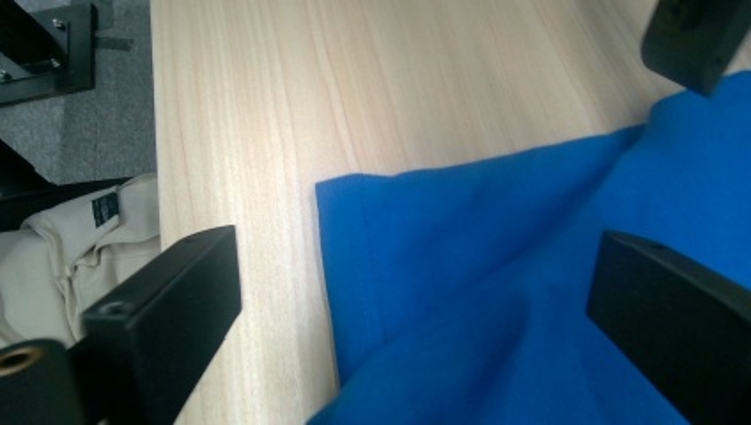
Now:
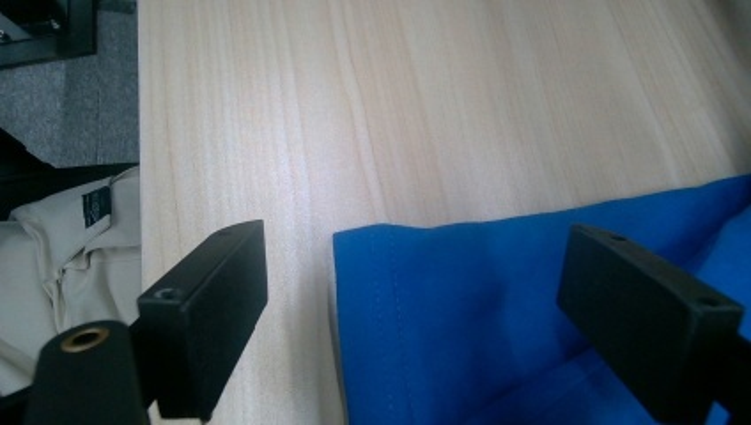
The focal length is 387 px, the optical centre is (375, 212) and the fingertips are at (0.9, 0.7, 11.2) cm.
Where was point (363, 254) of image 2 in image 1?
[340, 196]
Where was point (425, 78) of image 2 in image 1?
[387, 63]
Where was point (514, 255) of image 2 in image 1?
[461, 192]
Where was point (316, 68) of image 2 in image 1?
[298, 60]
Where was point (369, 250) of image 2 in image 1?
[345, 193]
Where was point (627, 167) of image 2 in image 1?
[552, 122]
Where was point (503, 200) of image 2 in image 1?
[453, 152]
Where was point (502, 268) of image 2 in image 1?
[451, 202]
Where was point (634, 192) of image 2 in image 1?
[557, 140]
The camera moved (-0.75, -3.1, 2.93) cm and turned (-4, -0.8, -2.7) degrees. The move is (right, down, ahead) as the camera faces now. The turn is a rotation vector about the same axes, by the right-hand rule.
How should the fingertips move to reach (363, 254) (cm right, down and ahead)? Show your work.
Match in image 1: (340, 196)
Lens distortion: small
Corrected for the turn = (340, 196) rotated by (4, 0.8, 2.7) degrees = (347, 167)
Parallax in y = 167 - 254 = -87 px
Pixels from centre = 167 - 212 = -45 px
Depth = (focal length × move down - pixels from centre × move ahead) / parallax = (387 × (-3.1) - (-45) × 2.93) / (-87) = (-1199.7 - (-131.85)) / (-87) = -1067.85 / (-87) = 12.3 cm
Right of the camera = (x - centre x) × depth / focal length = (363 - 375) × 12.3 / 387 = -0.4 cm
Down from the camera = (y - centre y) × depth / focal length = (254 - 212) × 12.3 / 387 = 1.3 cm
Offset = (right, down, depth) - fingertips = (-0.4, 1.3, 12.3) - (0.9, 0.7, 11.2) = (-1.3, 0.6, 1.1) cm
Between the fingers? maybe
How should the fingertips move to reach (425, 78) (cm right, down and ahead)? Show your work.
Match in image 1: (387, 63)
Lens distortion: small
Corrected for the turn = (387, 63) rotated by (4, 0.8, 2.7) degrees = (401, 32)
Parallax in y = 32 - 78 = -46 px
Pixels from centre = 32 - 212 = -180 px
Depth = (focal length × move down - pixels from centre × move ahead) / parallax = (387 × (-3.1) - (-180) × 2.93) / (-46) = (-1199.7 - (-527.4)) / (-46) = -672.3 / (-46) = 14.6 cm
Right of the camera = (x - centre x) × depth / focal length = (425 - 375) × 14.6 / 387 = 1.9 cm
Down from the camera = (y - centre y) × depth / focal length = (78 - 212) × 14.6 / 387 = -5.1 cm
Offset = (right, down, depth) - fingertips = (1.9, -5.1, 14.6) - (0.9, 0.7, 11.2) = (1.0, -5.8, 3.4) cm
Between the fingers? no
